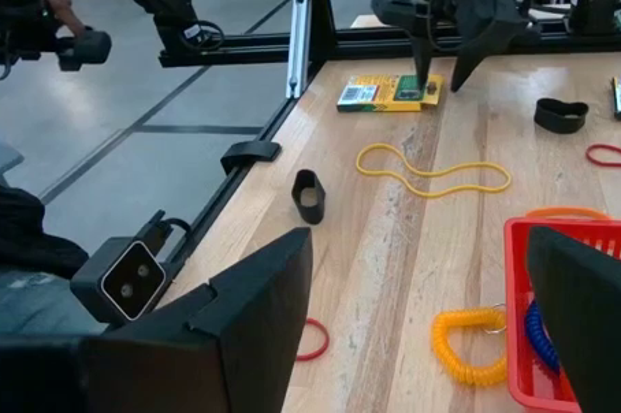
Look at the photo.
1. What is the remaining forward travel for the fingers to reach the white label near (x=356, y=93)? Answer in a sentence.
The approach depth from the fingertips to the white label near (x=356, y=93) is about 43.5cm.
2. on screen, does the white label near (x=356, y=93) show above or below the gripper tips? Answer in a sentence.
The white label near (x=356, y=93) appears above the gripper tips in the image.
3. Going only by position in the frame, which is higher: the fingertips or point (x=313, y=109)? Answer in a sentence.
In the frame, point (x=313, y=109) appears higher than the fingertips.
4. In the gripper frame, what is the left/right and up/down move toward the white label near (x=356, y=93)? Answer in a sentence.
Aligning the claw with the white label near (x=356, y=93) in the tool frame takes 3.5cm to the left and 4.7cm down.
